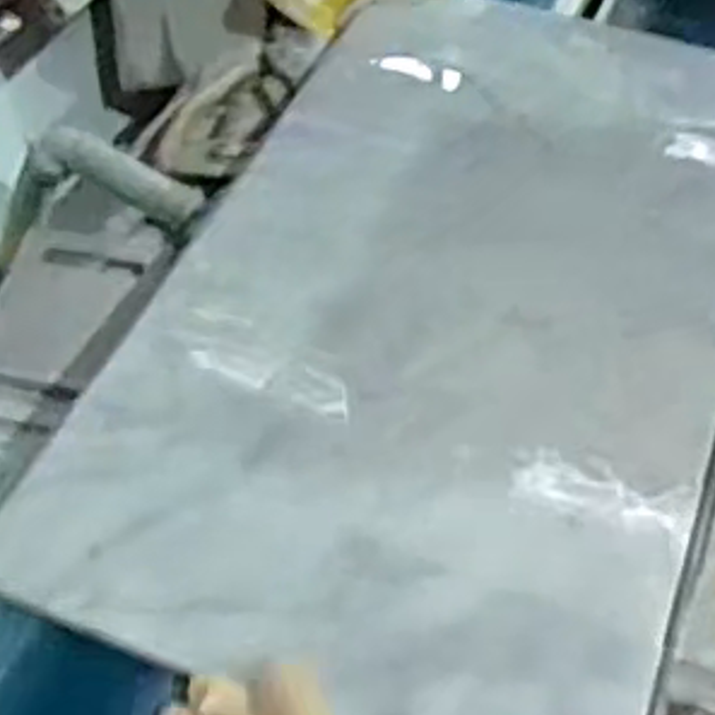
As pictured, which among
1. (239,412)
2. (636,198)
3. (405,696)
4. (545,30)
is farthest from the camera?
(545,30)

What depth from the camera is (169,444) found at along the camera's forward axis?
2.208 ft

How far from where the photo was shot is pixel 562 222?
0.80 meters

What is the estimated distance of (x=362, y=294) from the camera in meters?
0.76

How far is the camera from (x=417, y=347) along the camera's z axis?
0.74 m

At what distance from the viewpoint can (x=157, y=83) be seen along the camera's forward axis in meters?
0.98

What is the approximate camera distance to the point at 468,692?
0.59 meters

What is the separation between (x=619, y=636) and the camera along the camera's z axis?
2.024 ft

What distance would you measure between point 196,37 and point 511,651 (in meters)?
0.55

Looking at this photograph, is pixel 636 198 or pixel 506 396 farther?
pixel 636 198

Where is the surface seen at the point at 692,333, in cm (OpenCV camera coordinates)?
(17.6, -1.3, 73.0)

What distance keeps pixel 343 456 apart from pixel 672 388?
0.568ft

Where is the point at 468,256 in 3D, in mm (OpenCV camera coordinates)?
(63, -58, 783)

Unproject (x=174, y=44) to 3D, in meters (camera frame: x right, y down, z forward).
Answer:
(-0.134, -0.230, 0.979)

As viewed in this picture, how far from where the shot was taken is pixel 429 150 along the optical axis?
0.83 m

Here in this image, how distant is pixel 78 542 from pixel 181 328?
148 millimetres

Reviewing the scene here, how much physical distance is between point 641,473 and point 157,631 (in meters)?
0.25

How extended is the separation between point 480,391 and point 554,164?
7.32 inches

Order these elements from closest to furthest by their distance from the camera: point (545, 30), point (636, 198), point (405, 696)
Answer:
point (405, 696)
point (636, 198)
point (545, 30)

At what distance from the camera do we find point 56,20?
2.859 feet

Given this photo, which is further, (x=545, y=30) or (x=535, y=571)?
(x=545, y=30)

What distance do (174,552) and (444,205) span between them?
11.33 inches

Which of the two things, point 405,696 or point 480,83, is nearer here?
point 405,696
